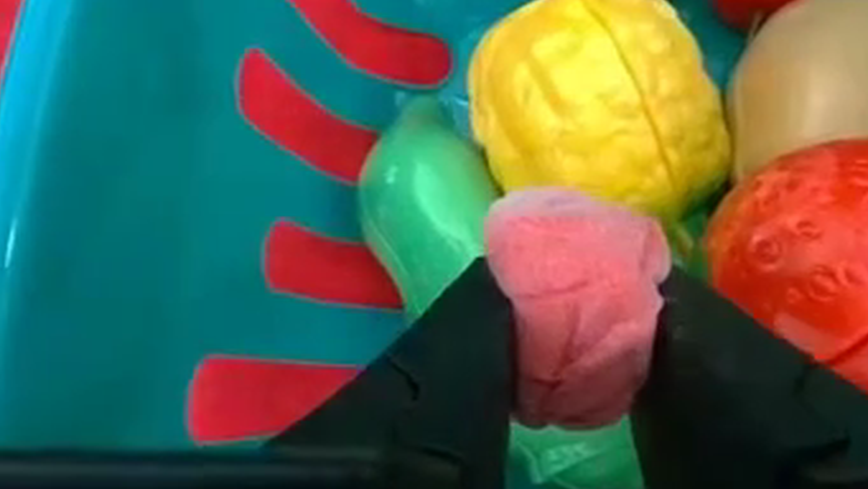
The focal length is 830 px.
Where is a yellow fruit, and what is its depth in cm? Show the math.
Pixel: (599, 120)
Edge pixels: (472, 98), (719, 98)
Size in the image = 719 - 472 = 247 px
Physical size: about 4.6 cm
Distance = focal length * physical size / size in the image = 830 * 4.6 / 247 = 15.5 cm
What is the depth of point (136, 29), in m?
0.11
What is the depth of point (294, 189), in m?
0.16
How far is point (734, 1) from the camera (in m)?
0.19
